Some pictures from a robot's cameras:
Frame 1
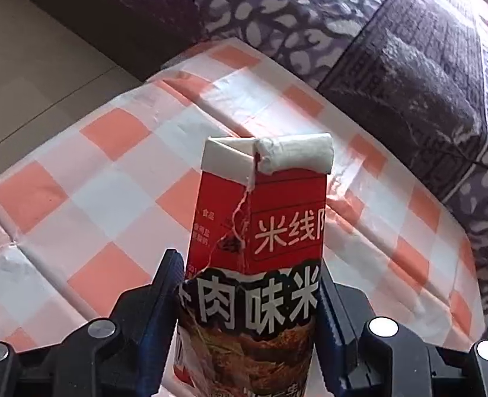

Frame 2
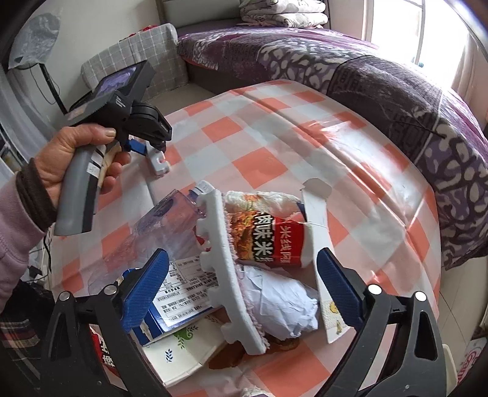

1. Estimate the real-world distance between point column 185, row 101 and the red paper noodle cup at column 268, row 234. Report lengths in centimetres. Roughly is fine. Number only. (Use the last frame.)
107
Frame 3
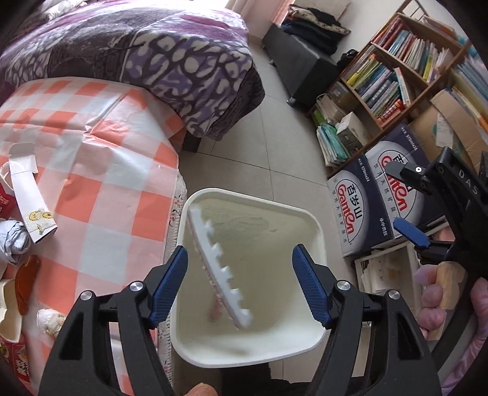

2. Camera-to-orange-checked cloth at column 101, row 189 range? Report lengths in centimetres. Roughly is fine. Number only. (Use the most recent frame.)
18
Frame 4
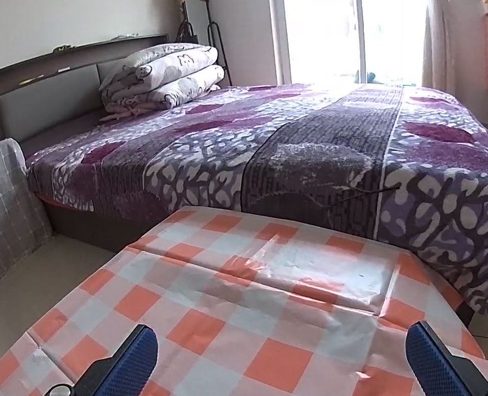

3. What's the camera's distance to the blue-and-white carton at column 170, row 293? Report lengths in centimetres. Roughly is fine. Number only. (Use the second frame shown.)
13
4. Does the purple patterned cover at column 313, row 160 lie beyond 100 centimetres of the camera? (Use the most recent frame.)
No
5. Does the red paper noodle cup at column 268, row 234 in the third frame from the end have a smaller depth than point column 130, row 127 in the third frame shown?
Yes
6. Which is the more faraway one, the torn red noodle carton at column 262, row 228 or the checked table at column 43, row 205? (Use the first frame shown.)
checked table
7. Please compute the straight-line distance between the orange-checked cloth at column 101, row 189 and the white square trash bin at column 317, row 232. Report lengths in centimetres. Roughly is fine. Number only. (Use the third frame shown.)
32
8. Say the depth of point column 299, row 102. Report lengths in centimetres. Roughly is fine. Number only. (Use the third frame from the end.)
34
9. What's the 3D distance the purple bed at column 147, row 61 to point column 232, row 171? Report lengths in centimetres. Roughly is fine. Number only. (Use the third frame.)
43
